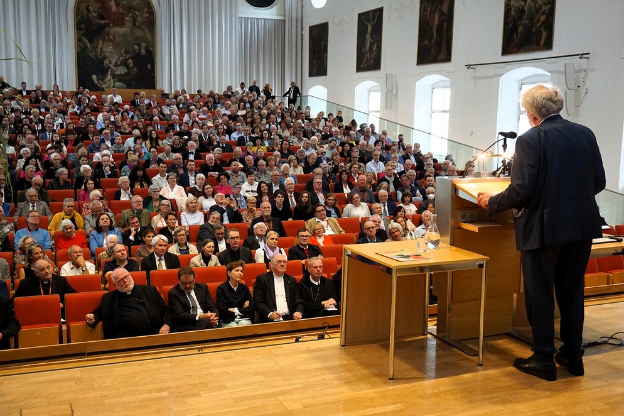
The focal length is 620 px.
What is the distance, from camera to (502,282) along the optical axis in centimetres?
382

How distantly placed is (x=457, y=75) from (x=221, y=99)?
600 cm

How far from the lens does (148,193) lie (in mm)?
8502

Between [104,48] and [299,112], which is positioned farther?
[104,48]

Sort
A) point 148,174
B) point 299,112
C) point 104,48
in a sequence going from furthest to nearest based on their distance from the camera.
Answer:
point 104,48 → point 299,112 → point 148,174

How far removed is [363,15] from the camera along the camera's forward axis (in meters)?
18.1

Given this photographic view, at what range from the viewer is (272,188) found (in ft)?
30.7

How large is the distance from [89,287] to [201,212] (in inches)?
109

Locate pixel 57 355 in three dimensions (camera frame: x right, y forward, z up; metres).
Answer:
(-1.74, 4.17, -1.01)

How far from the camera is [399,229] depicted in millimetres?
7077

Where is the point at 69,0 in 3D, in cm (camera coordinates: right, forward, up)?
(-739, 1864, 632)

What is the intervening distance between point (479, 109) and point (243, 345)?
37.5ft

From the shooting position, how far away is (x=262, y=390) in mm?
3093

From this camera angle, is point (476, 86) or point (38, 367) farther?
point (476, 86)

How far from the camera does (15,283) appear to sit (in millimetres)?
5479

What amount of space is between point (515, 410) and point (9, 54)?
61.1ft

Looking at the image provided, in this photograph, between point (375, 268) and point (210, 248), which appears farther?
point (210, 248)

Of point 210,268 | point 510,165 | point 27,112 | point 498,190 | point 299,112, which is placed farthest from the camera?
point 299,112

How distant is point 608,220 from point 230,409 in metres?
8.82

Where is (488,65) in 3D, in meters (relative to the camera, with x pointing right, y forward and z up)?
(3.94, 13.84, 3.19)

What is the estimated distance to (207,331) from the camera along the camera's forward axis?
14.6ft

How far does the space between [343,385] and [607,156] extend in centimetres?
993

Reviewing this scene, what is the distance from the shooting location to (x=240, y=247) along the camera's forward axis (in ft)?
20.9
